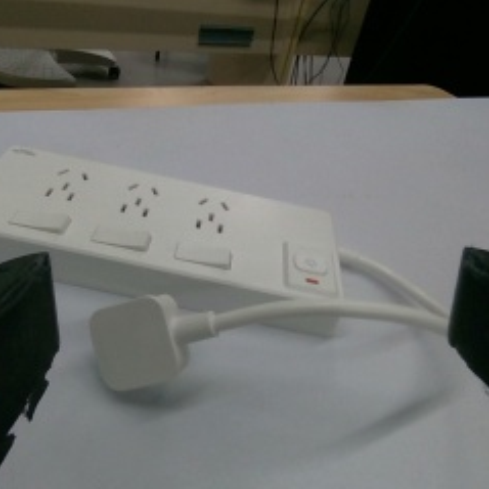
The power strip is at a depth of 24 centimeters.
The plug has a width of 3 centimeters.
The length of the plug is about 5 centimeters.
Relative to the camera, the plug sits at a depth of 18 centimeters.
